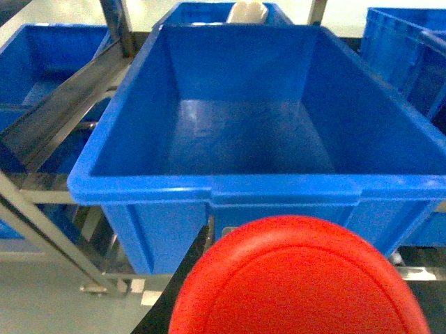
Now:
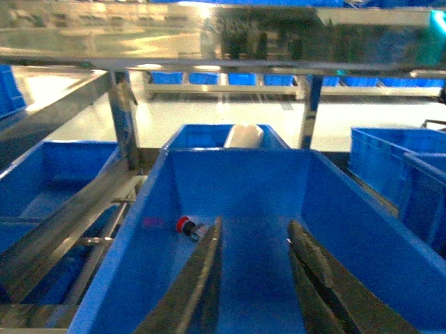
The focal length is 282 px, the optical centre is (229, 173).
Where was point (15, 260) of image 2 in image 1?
[21, 136]
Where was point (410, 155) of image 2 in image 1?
[427, 33]
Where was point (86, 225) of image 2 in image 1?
[84, 111]
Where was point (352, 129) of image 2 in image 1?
[370, 9]
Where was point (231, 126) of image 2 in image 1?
[233, 4]
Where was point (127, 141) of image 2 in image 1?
[118, 24]
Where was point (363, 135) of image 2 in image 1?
[380, 15]
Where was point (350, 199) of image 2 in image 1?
[353, 74]
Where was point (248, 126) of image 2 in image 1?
[251, 3]
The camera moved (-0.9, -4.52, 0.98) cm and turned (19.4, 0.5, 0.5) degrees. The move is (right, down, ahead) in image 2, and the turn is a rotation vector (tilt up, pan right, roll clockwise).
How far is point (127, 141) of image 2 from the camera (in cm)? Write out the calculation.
Match in image 1: (118, 24)
Lens distortion: small
With the camera's turn undone = (118, 24) rotated by (-19.4, -0.5, -0.5) degrees = (126, 132)
Shift in y = 132 - 141 = -9 px, too small to triangulate
Depth: about 104.7 cm
